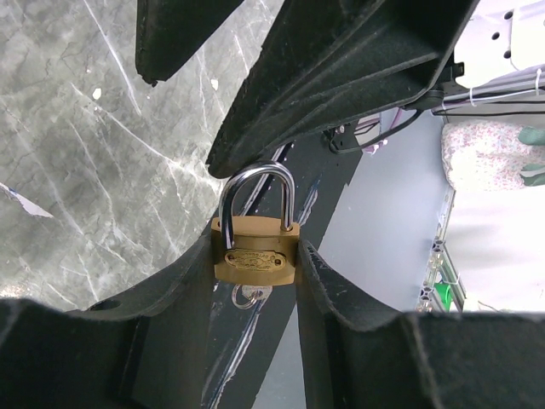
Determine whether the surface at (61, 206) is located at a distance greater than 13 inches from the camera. no
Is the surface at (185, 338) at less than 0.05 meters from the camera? no
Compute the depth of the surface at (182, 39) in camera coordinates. That's 125 millimeters.
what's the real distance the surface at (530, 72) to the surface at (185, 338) Best guess: 765 millimeters.
